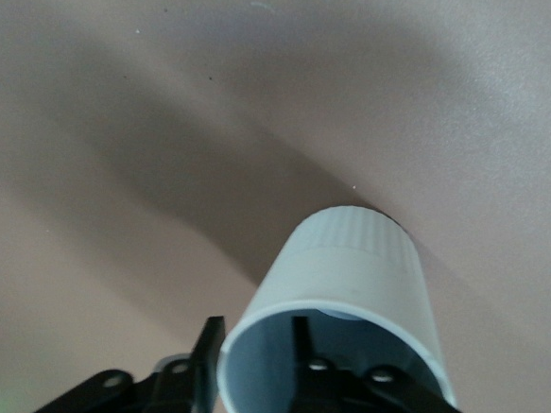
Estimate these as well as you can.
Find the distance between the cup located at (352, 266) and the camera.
The camera is 13.8 cm from the cup located at (352, 266).
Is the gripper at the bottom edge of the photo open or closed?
The gripper is open, with a gap between its two black fingers.
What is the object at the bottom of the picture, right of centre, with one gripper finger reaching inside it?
A white cup
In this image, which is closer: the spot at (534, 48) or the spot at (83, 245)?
That's the spot at (534, 48).
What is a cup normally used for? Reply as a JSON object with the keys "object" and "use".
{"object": "cup", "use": "holding drinks"}
